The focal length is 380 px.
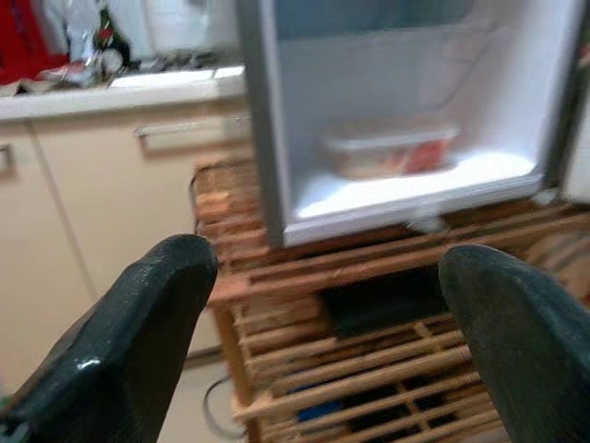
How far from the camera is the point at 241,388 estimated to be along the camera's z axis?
475 millimetres

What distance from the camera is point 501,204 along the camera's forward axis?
529 millimetres

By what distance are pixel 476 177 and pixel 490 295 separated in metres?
0.496

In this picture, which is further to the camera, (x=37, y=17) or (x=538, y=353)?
(x=37, y=17)

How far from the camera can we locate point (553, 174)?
0.506 m

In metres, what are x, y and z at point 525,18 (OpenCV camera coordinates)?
(0.296, -0.265, 0.482)

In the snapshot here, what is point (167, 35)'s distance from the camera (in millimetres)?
990

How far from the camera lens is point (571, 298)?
0.068 metres

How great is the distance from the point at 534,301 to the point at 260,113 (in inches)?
13.63

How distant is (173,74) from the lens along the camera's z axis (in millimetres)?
814

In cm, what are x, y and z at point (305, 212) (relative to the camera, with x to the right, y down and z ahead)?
(0.9, -1.2, 46.0)

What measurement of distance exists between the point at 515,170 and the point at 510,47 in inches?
6.67

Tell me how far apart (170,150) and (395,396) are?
0.676 metres

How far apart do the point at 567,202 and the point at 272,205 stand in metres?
0.395

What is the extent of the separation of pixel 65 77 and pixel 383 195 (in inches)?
27.68

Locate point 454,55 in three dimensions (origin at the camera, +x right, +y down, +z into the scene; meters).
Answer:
(0.254, -0.270, 0.601)

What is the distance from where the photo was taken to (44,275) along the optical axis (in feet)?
2.770

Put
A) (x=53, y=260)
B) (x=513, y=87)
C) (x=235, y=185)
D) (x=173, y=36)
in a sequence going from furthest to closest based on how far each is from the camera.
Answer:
(x=173, y=36)
(x=53, y=260)
(x=235, y=185)
(x=513, y=87)

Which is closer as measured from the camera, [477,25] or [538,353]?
[538,353]

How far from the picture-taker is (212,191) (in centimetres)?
66.7

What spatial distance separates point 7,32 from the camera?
3.008 ft

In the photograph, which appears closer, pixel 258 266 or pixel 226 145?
pixel 258 266

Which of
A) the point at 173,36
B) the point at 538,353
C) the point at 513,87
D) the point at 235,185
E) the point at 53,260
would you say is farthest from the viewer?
the point at 173,36
